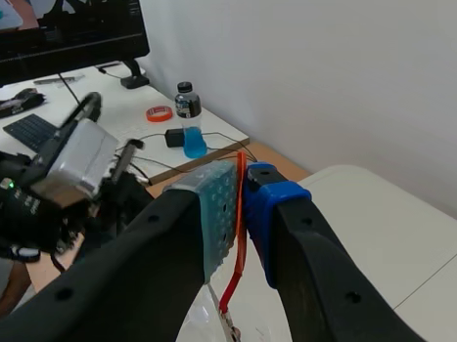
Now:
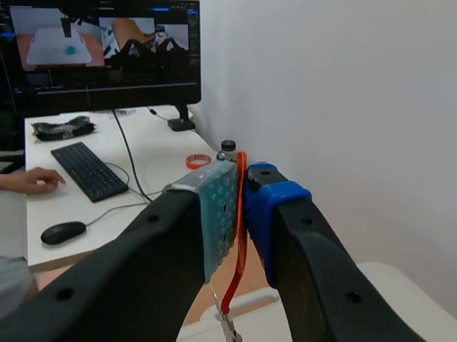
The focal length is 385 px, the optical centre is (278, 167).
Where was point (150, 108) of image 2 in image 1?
[98, 68]
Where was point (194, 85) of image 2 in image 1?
[139, 36]
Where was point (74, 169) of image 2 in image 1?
[33, 141]
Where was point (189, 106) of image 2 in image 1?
[138, 60]
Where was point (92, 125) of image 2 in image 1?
[41, 96]
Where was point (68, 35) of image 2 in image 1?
out of view
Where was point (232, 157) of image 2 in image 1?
[191, 98]
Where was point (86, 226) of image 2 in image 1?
hidden
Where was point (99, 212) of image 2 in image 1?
hidden
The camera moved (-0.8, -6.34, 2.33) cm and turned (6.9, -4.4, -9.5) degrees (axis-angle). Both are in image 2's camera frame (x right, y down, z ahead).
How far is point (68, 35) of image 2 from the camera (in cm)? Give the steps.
Same point in image 1: out of view, so can't triangulate
Depth by eye ≈ 120.4 cm
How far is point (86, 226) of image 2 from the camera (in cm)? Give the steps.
Same point in image 1: hidden, so can't triangulate
Depth by eye ≈ 104.4 cm
